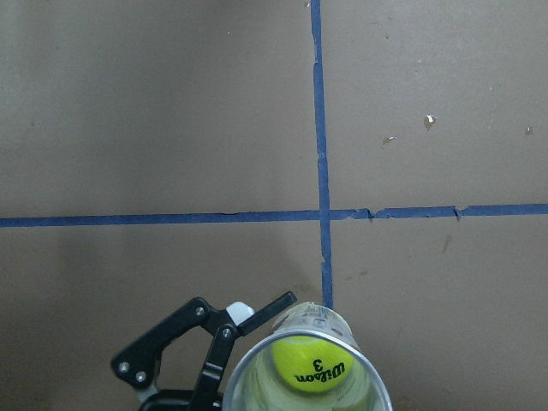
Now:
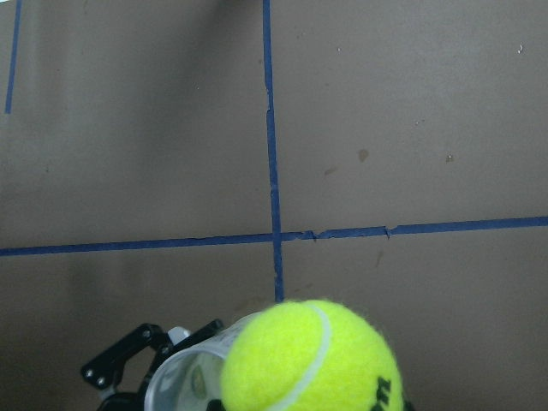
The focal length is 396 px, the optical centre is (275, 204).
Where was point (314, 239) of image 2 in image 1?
[370, 218]
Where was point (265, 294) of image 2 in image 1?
[309, 282]
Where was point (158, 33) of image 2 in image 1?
out of view
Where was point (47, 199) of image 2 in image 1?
[32, 159]
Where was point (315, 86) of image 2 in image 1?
[373, 37]
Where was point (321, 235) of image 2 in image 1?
[378, 214]
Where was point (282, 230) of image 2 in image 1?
[331, 207]
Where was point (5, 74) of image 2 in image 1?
out of view
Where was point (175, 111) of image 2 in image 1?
[198, 58]
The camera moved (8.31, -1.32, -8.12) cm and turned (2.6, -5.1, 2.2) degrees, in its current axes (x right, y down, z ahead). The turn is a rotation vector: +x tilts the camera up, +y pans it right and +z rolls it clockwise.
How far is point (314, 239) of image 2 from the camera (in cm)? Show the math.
Same point in image 1: (370, 218)
Lens distortion: small
With the camera's turn undone = (370, 218) rotated by (-2.6, 5.1, -2.2) degrees = (409, 232)
Disparity in x = 409 - 314 = 95 px
Pixels from centre = 409 - 275 = 134 px
Depth = (focal length * move right - pixels from centre * move ahead) / disparity = (396 * 8.31 - 134 * (-8.12)) / 95 = (3290.76 - (-1088.08)) / 95 = 4378.84 / 95 = 46.1 cm
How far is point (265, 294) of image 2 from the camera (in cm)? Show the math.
Same point in image 1: (309, 282)
Lens distortion: small
With the camera's turn undone = (309, 282) rotated by (-2.6, 5.1, -2.2) degrees = (349, 300)
Disparity in x = 349 - 265 = 84 px
Pixels from centre = 349 - 275 = 74 px
Depth = (focal length * move right - pixels from centre * move ahead) / disparity = (396 * 8.31 - 74 * (-8.12)) / 84 = (3290.76 - (-600.88)) / 84 = 3891.64 / 84 = 46.3 cm
